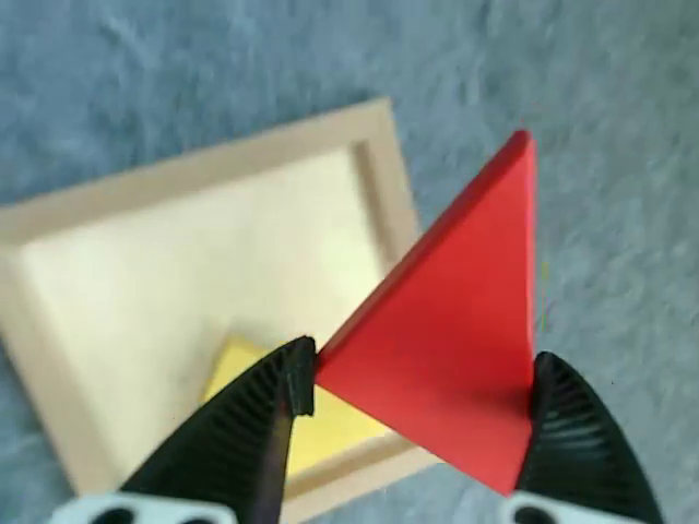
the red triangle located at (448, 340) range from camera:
10.1 cm
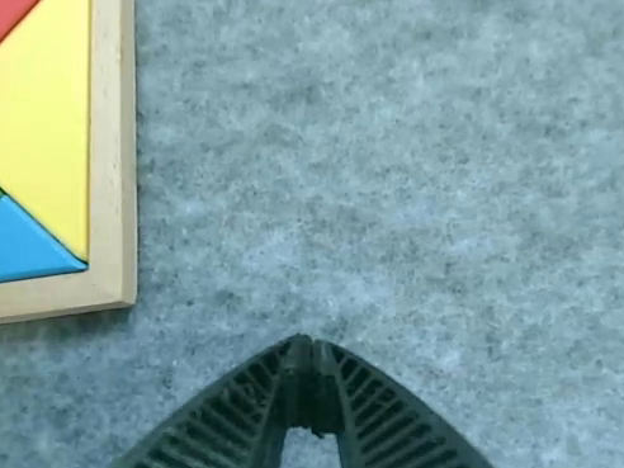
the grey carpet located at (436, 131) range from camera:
15.2 cm
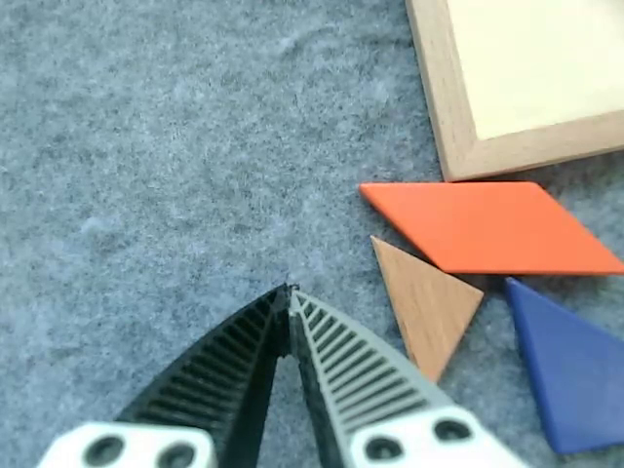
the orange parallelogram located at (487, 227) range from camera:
12.0 cm
